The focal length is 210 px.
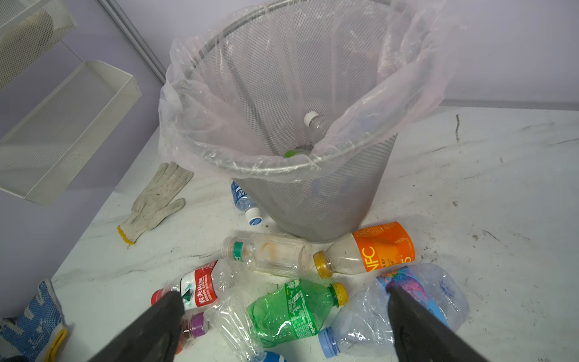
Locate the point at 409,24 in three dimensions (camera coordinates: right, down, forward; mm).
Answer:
(109, -134, 198)

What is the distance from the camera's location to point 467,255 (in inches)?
13.64

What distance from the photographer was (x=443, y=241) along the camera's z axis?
36.2cm

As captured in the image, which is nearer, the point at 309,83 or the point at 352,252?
the point at 352,252

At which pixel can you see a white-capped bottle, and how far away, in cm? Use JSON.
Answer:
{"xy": [315, 124], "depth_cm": 42.2}

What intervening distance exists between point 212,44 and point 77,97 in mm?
488

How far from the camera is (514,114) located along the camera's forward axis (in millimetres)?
438

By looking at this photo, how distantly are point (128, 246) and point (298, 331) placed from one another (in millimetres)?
445

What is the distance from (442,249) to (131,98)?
28.93 inches

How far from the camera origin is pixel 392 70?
22.1 centimetres

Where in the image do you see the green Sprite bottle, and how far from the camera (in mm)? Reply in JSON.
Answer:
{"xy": [293, 312], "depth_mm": 313}

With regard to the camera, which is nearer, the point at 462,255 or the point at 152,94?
the point at 462,255

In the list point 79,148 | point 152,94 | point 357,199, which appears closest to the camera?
point 357,199

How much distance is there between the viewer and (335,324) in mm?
316

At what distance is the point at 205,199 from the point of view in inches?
20.31

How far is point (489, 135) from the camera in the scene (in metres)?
0.430

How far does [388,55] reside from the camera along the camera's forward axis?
0.742ft

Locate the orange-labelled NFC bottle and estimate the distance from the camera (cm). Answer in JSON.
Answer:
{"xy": [366, 250], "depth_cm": 32.9}

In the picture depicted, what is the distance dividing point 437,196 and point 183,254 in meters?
0.514

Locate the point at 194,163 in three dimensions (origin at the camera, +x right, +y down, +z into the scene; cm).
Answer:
(-8.5, -1.5, 18.8)
